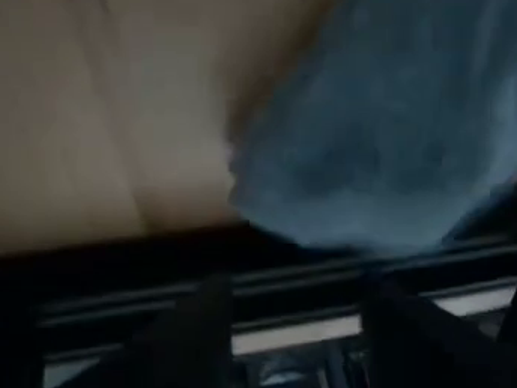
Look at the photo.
To land the fingertips on the grey cloth at pixel x=411, y=74, translate the gripper 28mm to the right, 43mm up and 25mm forward.
